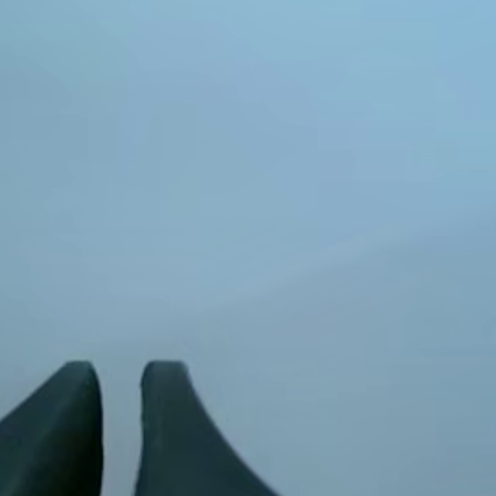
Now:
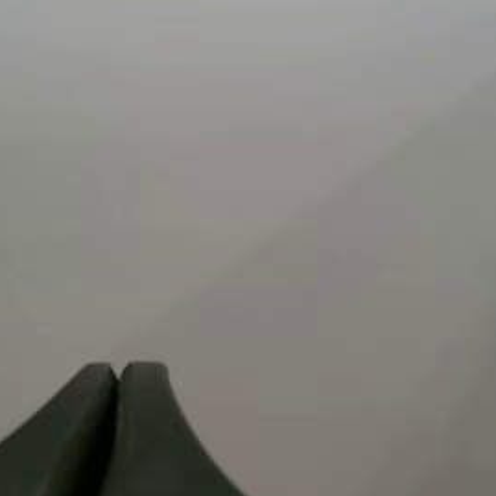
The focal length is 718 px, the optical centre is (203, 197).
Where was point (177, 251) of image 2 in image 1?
[399, 186]
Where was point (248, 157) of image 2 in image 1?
out of view
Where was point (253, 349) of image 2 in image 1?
[459, 344]
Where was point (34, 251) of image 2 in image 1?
[168, 139]
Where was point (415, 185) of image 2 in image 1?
out of view
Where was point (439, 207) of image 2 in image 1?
out of view
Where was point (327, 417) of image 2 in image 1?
out of view
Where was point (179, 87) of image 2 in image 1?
out of view
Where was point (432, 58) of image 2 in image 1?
out of view
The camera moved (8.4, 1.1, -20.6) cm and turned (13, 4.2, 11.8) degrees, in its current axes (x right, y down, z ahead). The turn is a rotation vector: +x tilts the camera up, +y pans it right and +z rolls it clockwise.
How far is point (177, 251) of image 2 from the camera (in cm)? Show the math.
Same point in image 1: (399, 186)
Lens distortion: small
Corrected for the turn = (399, 186) rotated by (-13, -4.2, -11.8) degrees = (357, 314)
Parallax in x = 357 - 177 = 180 px
Pixels from centre = 357 - 203 = 154 px
Depth = (focal length × move right - pixels from centre × move ahead) / parallax = (718 × 8.4 - 154 × (-20.6)) / 180 = (6031.2 - (-3172.4)) / 180 = 9203.6 / 180 = 51.1 cm
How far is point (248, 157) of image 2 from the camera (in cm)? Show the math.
Same point in image 1: out of view, so can't triangulate
Depth ≈ 49.4 cm
